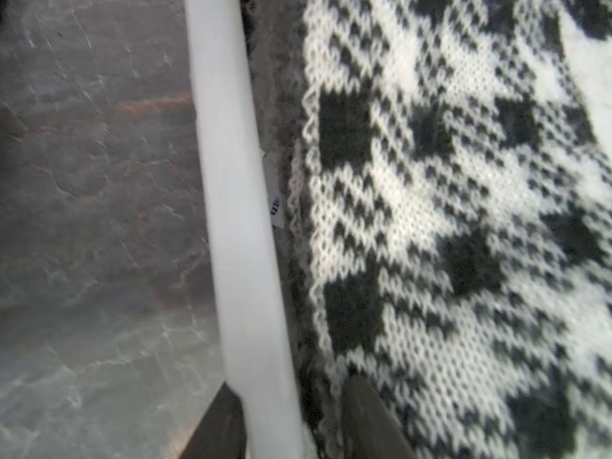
In order to align with the scarf near column 478, row 172, should the arm translate left or right?
(A) left
(B) right
Answer: B
How much does the wrist need to advance for the fingertips to be even with the scarf near column 478, row 172?
(A) 2.7 cm
(B) 1.3 cm
(C) 5.5 cm
Answer: C
Up or down from the gripper's aim in the wrist cam: how far to the scarf near column 478, row 172?
(A) 4.2 cm down
(B) 4.2 cm up
Answer: B
